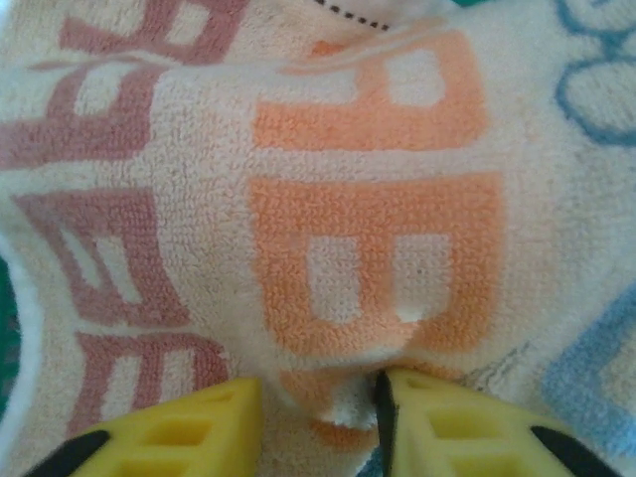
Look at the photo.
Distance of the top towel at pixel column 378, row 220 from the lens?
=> 2.9 in
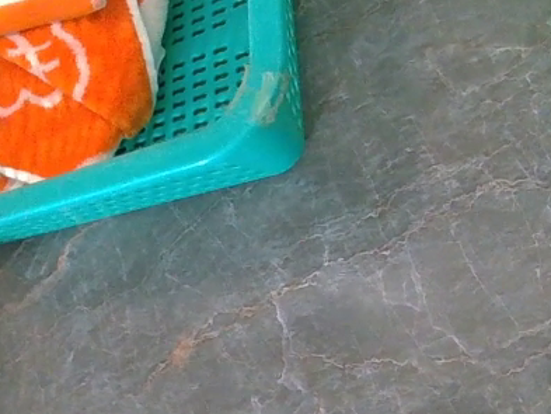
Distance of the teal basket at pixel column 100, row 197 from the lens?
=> 8.1 in
